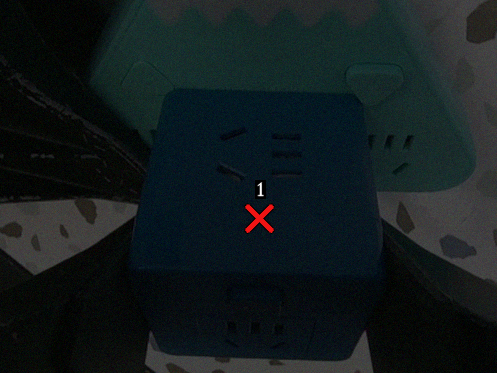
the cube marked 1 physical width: 6 centimetres
